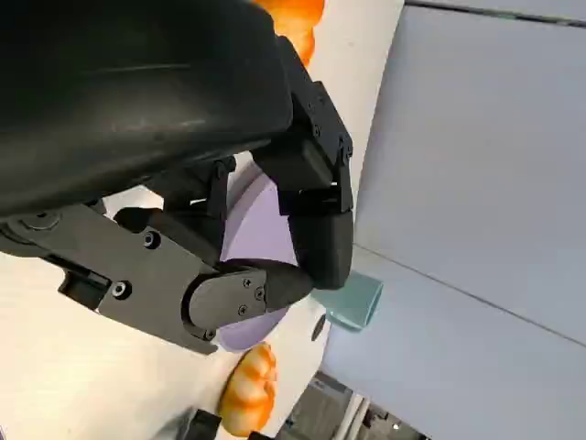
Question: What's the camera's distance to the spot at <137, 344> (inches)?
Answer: 9.7

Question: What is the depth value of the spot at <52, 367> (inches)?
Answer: 7.4

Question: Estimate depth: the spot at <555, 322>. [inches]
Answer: 20.9

